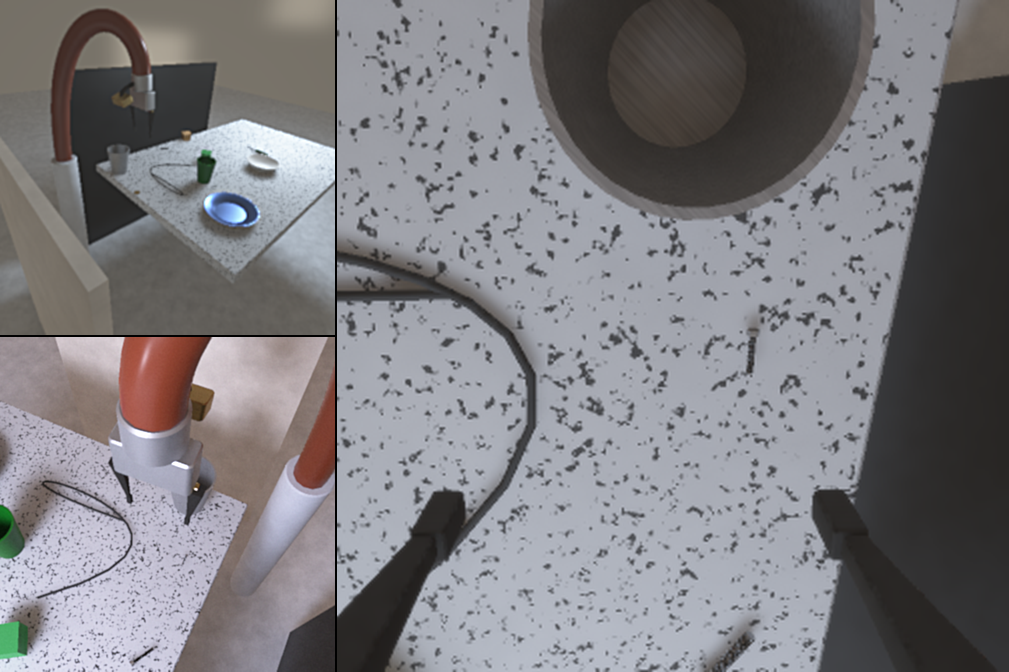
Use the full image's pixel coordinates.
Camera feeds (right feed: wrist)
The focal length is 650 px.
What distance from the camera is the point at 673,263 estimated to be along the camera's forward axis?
0.256 metres

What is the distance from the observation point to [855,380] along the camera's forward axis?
0.275 meters

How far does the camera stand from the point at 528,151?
0.788 ft

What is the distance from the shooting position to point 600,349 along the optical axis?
0.868 ft

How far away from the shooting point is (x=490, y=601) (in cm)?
29.9

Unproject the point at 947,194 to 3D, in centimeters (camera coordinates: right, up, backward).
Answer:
(32.2, 16.5, -80.1)

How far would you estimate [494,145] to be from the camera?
23.9cm

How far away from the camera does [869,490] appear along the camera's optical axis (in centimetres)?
95.9

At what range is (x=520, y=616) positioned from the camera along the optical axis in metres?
0.303

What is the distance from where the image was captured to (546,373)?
26.6 centimetres
